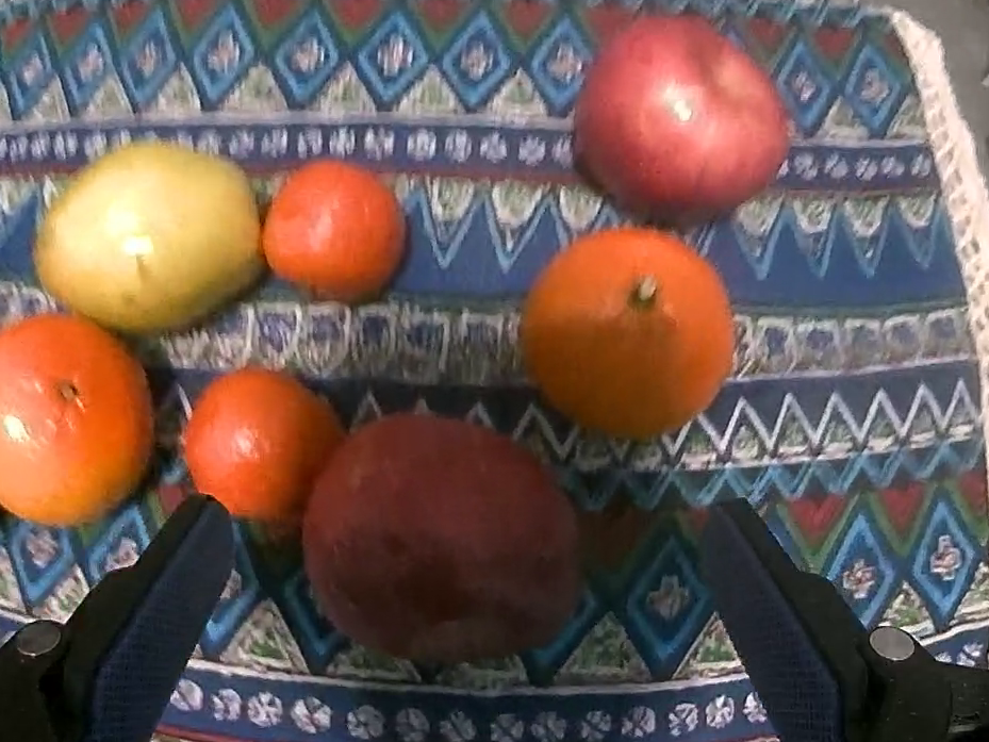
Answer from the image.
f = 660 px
Operator: If this image were projected onto a thin screen and watched from in front of the screen, would the orange near column 53, row 409 appear to the right or left of the tangerine near column 336, row 221?
Robot: Left
Operator: Suppose the tangerine near column 336, row 221 gets bumped rightward in the photo. Does that move it toward the centre?
Robot: Yes
